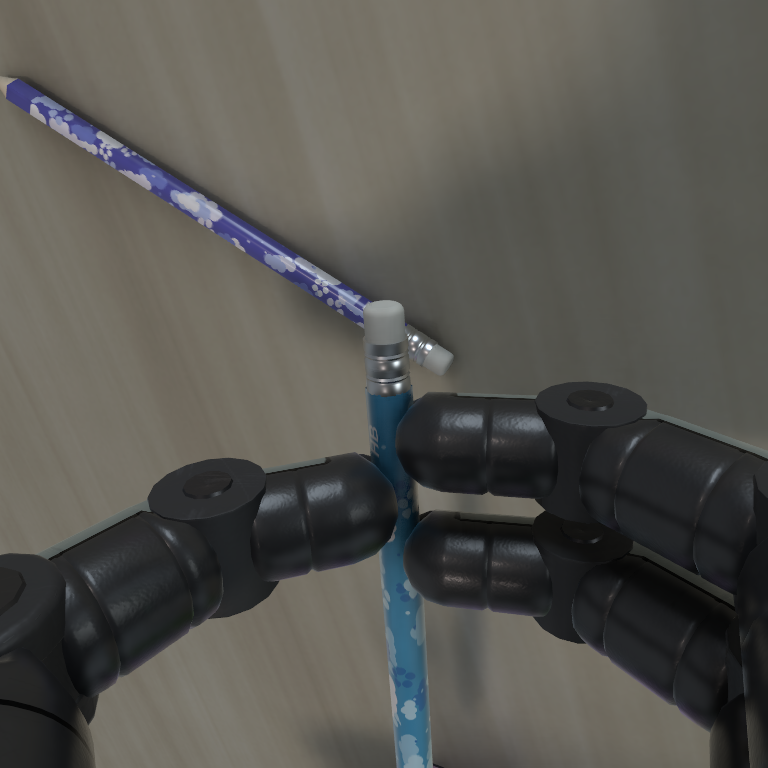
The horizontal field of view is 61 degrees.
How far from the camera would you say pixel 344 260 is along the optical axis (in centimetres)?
16.8

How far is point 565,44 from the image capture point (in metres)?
0.13

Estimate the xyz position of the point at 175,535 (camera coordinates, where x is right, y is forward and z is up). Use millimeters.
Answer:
(-29, 92, -21)

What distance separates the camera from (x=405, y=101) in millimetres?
146

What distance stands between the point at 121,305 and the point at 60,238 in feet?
0.10

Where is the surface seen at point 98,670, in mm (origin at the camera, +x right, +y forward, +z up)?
(-36, 83, -36)

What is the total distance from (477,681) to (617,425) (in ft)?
0.47

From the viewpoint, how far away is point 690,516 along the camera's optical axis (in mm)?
78

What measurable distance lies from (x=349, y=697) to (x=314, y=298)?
0.15m

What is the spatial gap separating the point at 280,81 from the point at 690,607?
0.14 metres

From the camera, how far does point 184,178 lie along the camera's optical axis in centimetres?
18.0

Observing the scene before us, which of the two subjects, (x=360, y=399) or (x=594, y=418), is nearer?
(x=594, y=418)

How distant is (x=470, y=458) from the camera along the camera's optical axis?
9.7 centimetres

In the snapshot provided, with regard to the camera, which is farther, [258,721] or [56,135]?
[258,721]

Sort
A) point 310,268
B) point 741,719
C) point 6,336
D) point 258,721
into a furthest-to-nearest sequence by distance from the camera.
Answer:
point 258,721
point 6,336
point 310,268
point 741,719

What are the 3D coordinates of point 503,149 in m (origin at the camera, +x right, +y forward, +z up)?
(0.026, 0.141, 0.050)

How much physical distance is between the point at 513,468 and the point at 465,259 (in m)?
0.07

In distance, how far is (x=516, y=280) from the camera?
150 millimetres

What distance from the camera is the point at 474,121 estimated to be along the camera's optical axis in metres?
0.14

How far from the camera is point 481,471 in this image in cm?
9.7

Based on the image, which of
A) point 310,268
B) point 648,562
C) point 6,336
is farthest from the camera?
point 6,336

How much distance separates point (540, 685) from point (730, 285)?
0.13 m

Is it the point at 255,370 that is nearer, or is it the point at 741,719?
the point at 741,719
